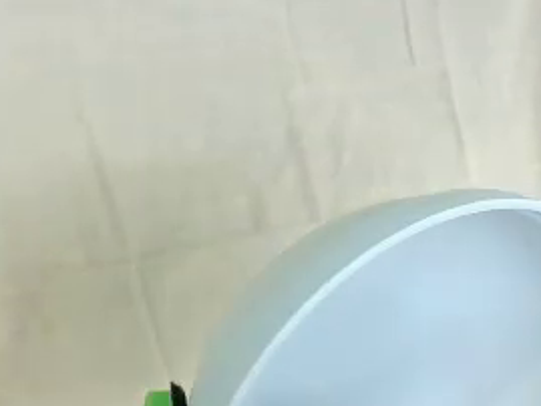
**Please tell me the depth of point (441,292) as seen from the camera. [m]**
The depth is 0.158 metres.

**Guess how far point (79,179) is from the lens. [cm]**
The depth is 37.0 centimetres.

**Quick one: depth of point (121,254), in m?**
Its depth is about 0.379 metres.

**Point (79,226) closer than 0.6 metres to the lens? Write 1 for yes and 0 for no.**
1

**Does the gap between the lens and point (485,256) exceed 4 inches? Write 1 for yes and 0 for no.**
1

